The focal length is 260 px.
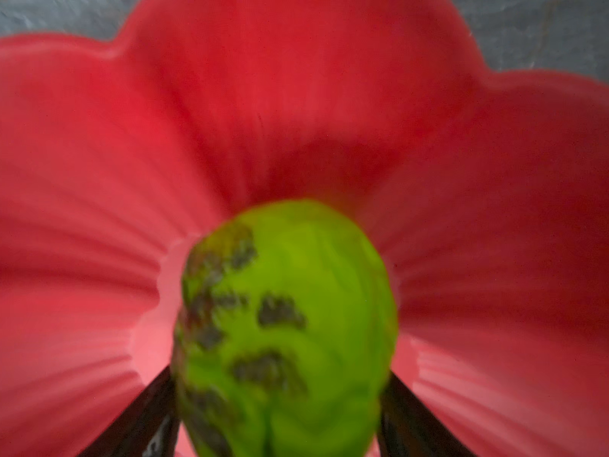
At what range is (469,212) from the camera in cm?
9.5

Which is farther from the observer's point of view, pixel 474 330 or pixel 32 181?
pixel 474 330

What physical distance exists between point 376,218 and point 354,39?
61 mm

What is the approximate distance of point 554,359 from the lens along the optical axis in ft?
0.32

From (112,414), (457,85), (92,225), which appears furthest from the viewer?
(112,414)

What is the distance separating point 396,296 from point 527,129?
0.246ft

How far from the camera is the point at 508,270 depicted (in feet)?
0.32

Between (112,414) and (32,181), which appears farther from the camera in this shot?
(112,414)

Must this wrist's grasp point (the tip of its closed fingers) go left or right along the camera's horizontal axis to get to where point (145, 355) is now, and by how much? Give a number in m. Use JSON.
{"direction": "left", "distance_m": 0.068}

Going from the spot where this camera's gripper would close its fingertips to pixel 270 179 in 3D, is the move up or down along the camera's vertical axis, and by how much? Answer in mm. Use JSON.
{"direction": "up", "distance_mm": 69}

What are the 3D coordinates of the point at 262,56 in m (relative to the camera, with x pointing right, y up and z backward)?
(-0.012, 0.045, -0.070)

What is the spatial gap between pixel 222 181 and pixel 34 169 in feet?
0.19

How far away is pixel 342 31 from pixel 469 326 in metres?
0.11

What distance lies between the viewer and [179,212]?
10.1 centimetres

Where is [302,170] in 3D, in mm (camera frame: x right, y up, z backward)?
(-2, 21, -100)

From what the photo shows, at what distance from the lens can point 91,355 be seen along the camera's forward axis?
0.348 ft

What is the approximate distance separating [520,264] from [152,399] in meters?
0.13

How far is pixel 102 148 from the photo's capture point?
0.244 ft

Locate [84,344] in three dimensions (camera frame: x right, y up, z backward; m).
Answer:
(-0.097, -0.048, -0.103)

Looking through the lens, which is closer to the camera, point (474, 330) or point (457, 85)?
point (457, 85)

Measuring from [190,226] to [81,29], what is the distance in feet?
0.29

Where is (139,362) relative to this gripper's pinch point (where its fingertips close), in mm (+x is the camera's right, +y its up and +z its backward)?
(-71, -12, -25)

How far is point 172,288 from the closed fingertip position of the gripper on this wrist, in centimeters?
6.1

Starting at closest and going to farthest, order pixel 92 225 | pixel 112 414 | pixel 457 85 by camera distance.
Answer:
pixel 457 85, pixel 92 225, pixel 112 414

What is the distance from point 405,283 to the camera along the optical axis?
0.392 ft

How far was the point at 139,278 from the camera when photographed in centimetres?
10.8

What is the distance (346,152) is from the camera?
0.09 m
